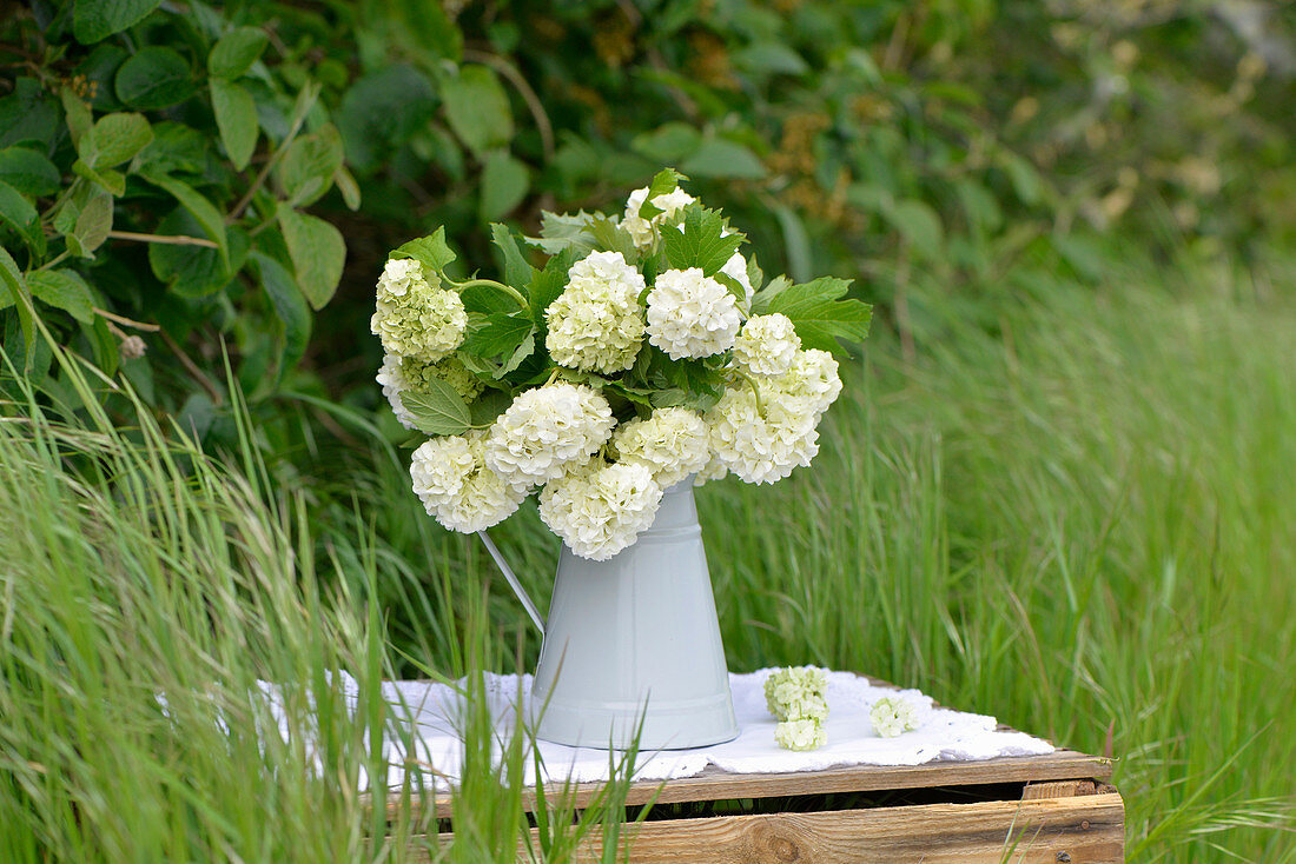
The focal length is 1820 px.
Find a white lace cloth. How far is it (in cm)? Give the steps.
Position in the image: (731, 755)
Edge pixels: (271, 702), (1049, 748)
Size in the image = √((1049 − 271)² + (748 − 702)²) = 779 px
Real size ≈ 52.6 cm
Depth = focal length × real size ÷ size in the image = 1820 × 52.6 ÷ 779 = 122.9 cm
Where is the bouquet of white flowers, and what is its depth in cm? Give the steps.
Position in the image: (606, 369)
Edge pixels: (384, 391), (866, 333)
Size in the image = √((866 − 384)² + (391 − 333)²) = 485 px
Real size ≈ 31.8 cm
Depth = focal length × real size ÷ size in the image = 1820 × 31.8 ÷ 485 = 119.3 cm
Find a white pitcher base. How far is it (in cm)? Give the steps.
Position in the image: (627, 723)
Edge pixels: (536, 725), (736, 723)
Size in the image = √((736 − 536)² + (725 − 723)²) = 200 px
Real size ≈ 13.5 cm
Depth = focal length × real size ÷ size in the image = 1820 × 13.5 ÷ 200 = 122.8 cm
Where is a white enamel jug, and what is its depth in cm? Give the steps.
Position in the image: (635, 642)
Edge pixels: (614, 748), (666, 491)
Size in the image = √((666 − 614)² + (748 − 491)²) = 262 px
Real size ≈ 17.7 cm
Depth = focal length × real size ÷ size in the image = 1820 × 17.7 ÷ 262 = 123.0 cm
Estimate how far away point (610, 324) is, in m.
1.157
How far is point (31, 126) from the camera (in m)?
1.456
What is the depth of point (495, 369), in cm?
120.0
